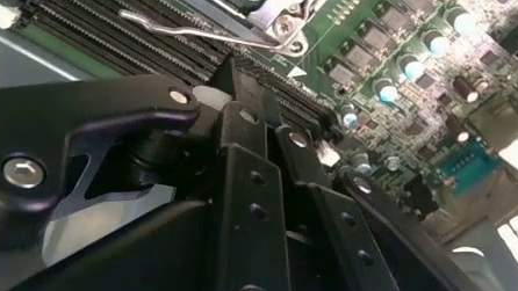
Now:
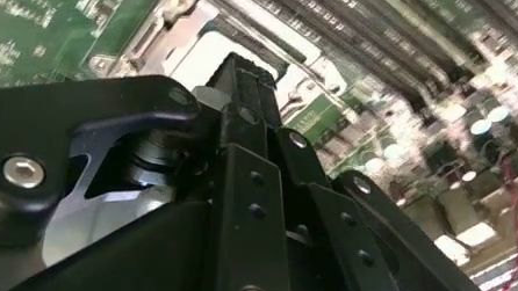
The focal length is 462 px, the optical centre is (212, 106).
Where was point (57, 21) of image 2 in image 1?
out of view
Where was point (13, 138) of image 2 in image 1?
on the gripper
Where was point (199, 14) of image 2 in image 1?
out of view
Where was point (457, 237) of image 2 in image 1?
out of view
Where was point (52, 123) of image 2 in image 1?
on the gripper
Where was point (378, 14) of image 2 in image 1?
out of view
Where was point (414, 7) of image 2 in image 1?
out of view
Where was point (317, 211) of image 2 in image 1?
on the gripper
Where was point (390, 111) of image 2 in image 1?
out of view
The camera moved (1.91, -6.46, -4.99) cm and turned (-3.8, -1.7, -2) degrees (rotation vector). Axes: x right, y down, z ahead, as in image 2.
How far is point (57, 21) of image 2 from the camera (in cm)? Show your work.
Same point in image 1: out of view, so can't triangulate
Depth ≈ 20.5 cm
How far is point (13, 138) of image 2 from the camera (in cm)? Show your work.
Same point in image 1: it moves with the camera, so can't triangulate
Depth ≈ 7.8 cm
